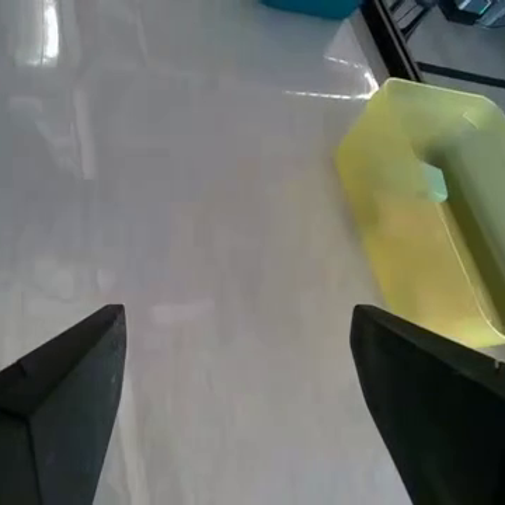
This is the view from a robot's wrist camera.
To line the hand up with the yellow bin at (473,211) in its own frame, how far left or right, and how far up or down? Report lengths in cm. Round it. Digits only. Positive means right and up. [22, -4]
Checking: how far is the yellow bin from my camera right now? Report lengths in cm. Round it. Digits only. 37
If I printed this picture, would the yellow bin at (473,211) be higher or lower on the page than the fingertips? higher
